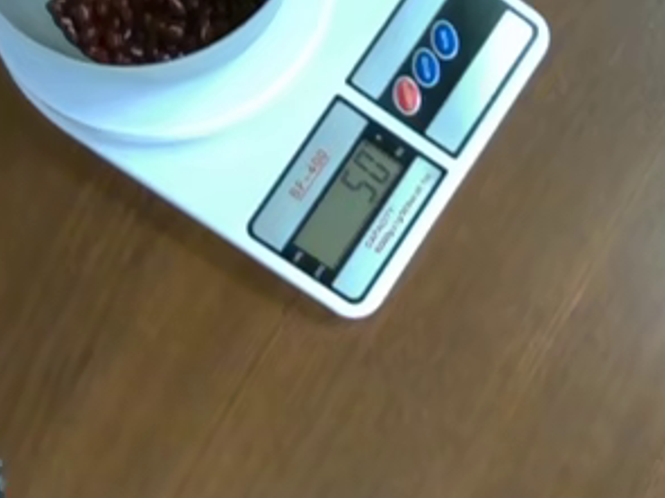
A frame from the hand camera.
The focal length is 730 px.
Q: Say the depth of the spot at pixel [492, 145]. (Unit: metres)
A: The depth is 0.319 m.
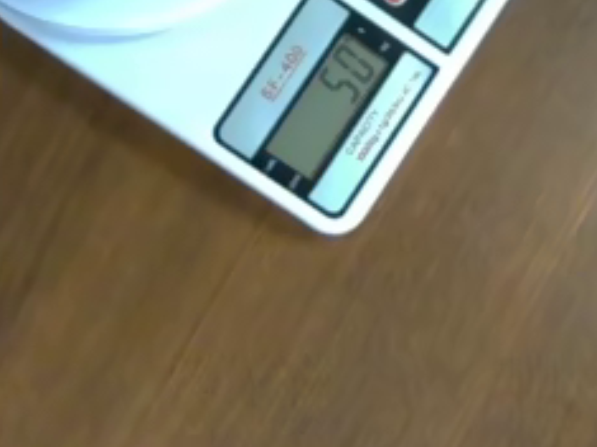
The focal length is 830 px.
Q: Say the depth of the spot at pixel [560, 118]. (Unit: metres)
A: The depth is 0.312 m.
